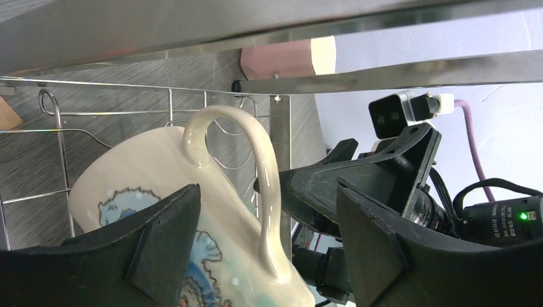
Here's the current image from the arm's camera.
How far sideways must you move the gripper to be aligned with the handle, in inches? right: 0.1
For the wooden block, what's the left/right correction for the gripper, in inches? left: 6.6
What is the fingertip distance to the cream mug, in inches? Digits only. 1.5
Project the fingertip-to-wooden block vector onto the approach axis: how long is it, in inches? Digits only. 1.9
